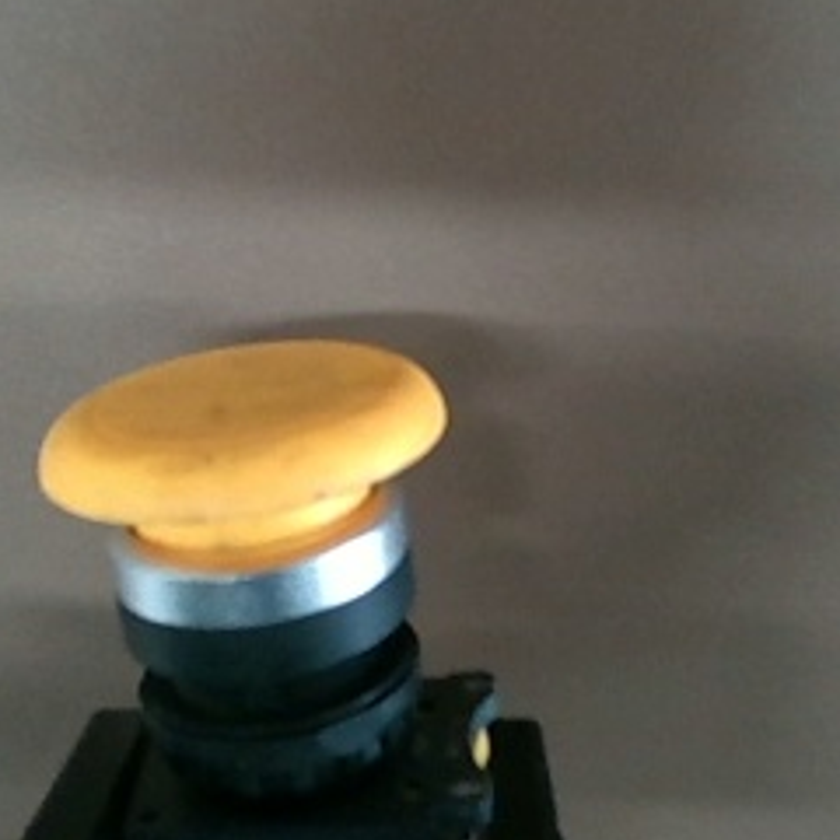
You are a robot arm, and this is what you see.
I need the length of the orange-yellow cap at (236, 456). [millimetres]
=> About 40 mm, I think.
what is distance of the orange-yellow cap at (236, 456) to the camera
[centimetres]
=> Roughly 12.8 cm.
